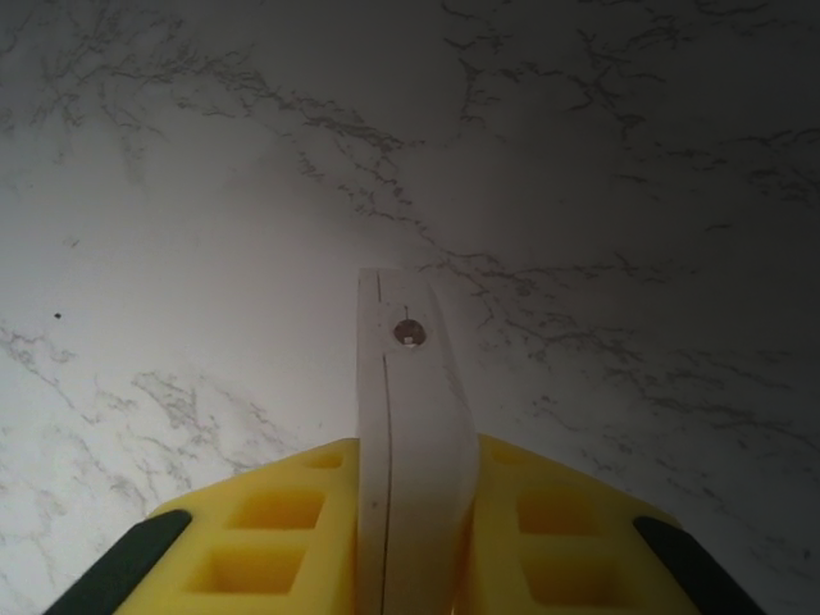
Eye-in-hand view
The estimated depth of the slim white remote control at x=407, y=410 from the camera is 6.6 centimeters.
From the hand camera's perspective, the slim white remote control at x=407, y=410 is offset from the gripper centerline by 2.8 centimeters up.
